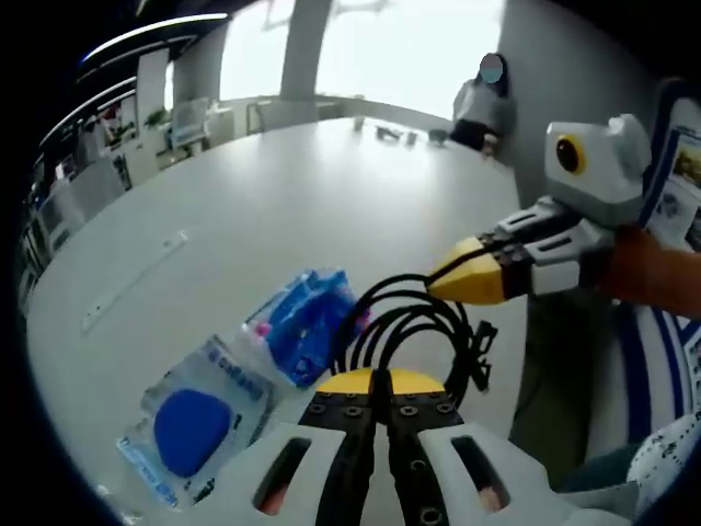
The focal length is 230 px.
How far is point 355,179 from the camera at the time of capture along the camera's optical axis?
1.894 feet

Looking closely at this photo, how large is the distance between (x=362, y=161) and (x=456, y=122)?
1.286m

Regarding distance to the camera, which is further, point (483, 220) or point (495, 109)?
point (495, 109)

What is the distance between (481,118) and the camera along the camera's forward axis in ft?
4.223

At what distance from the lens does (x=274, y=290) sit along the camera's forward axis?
0.945ft

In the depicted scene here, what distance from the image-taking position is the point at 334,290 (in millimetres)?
276

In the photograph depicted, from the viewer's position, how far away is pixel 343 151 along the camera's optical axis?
0.747m

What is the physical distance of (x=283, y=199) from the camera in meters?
0.454

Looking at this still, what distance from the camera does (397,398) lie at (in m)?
0.080

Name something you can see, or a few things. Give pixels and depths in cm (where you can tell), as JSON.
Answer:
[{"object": "white table", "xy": [328, 187], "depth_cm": 51.9}, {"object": "coiled black cable", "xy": [411, 329]}]

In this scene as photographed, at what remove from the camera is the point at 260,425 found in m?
0.167

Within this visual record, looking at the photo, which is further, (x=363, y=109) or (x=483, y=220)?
(x=363, y=109)

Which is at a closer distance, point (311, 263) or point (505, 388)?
point (505, 388)

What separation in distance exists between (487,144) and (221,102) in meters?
4.059

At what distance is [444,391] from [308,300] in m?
0.196

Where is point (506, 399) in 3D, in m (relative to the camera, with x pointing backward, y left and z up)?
(-0.219, -0.166, -0.159)

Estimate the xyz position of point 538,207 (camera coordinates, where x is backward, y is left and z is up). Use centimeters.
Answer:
(-14.9, -13.5, 5.1)

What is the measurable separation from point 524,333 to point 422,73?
7.094 feet
